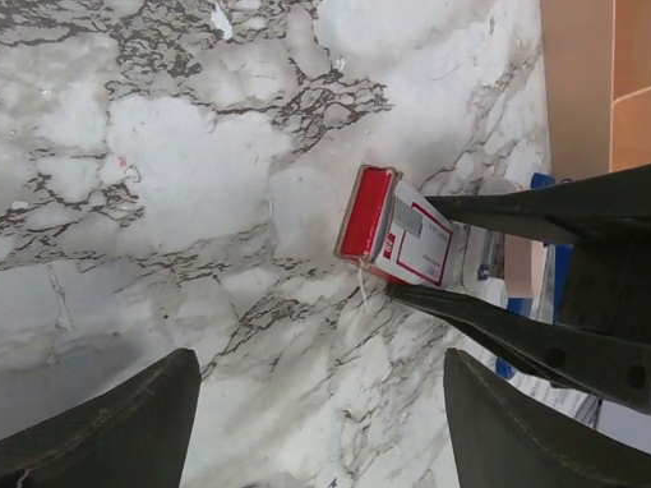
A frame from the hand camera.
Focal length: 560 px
Could you tell me the width of the red-and-white box?
A) 0.9 in B) 0.5 in C) 1.5 in D) 0.3 in
C)
